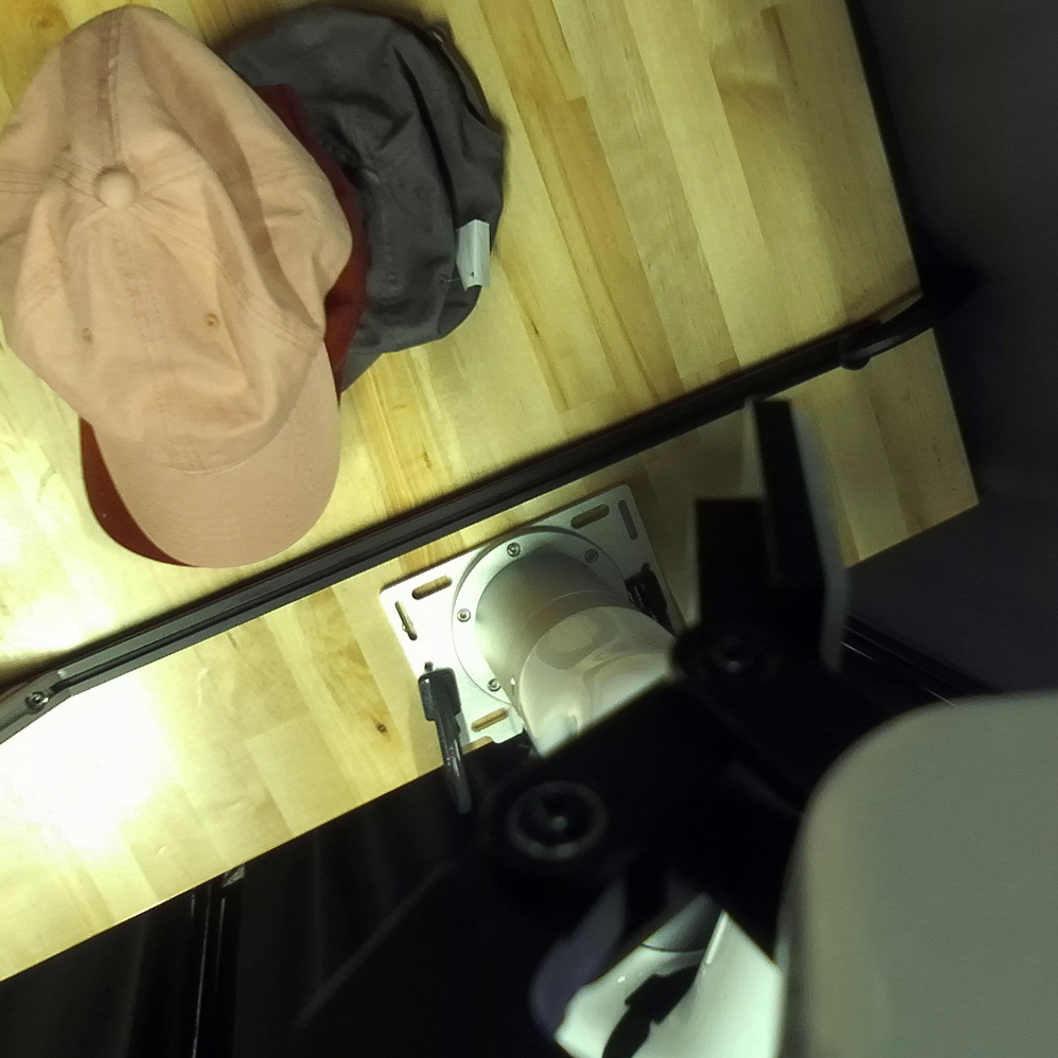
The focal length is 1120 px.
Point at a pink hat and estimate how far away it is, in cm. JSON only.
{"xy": [161, 213], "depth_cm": 52.2}
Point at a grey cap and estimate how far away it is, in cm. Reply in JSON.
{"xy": [373, 70], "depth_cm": 61.3}
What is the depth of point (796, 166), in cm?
76.5
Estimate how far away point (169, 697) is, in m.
0.698
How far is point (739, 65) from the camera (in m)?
0.740
